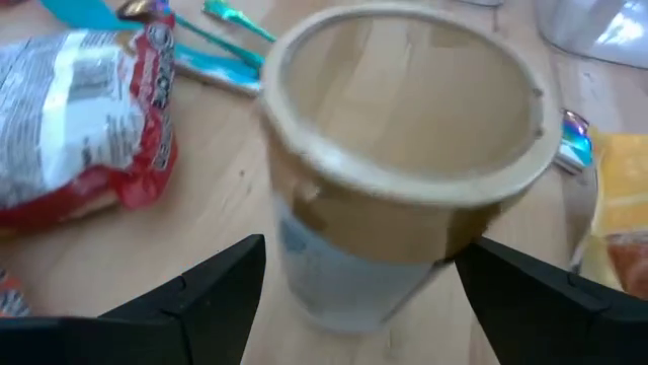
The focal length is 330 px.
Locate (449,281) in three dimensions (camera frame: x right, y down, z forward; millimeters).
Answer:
(59, 46, 157)

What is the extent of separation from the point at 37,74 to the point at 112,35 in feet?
0.137

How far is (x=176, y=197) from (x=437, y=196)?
5.79 inches

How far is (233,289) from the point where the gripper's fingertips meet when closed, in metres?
0.045

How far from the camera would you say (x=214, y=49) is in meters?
0.238

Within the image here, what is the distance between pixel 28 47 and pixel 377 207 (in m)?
0.206

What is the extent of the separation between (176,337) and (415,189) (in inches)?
1.97

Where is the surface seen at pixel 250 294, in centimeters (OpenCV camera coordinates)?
(-2.1, 3.0, 9.2)

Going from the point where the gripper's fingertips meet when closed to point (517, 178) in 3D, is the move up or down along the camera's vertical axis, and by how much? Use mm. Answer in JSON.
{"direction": "up", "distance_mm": 20}

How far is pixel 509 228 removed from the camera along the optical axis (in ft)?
0.576

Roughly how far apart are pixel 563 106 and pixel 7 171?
0.323 m

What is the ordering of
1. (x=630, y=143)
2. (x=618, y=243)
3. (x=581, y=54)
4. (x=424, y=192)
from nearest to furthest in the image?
1. (x=424, y=192)
2. (x=618, y=243)
3. (x=630, y=143)
4. (x=581, y=54)

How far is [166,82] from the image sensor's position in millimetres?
177

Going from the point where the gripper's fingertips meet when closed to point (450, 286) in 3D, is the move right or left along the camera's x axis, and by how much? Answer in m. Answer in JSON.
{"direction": "right", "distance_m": 0.049}

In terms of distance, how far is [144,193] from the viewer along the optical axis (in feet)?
0.493

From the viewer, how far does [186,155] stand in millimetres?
184

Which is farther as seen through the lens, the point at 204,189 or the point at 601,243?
the point at 204,189

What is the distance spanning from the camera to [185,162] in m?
0.182

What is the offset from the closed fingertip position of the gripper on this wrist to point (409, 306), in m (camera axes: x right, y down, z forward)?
(0.028, 0.036, 0.040)

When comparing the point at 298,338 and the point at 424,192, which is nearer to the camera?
the point at 424,192

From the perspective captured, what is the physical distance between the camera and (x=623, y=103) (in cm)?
24.5

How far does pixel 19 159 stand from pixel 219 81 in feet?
0.363

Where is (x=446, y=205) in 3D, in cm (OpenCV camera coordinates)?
(2.2, 0.4, 6.1)

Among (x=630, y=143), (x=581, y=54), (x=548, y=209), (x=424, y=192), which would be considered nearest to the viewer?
(x=424, y=192)

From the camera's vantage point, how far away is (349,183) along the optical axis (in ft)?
0.200

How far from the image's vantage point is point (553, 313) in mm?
65
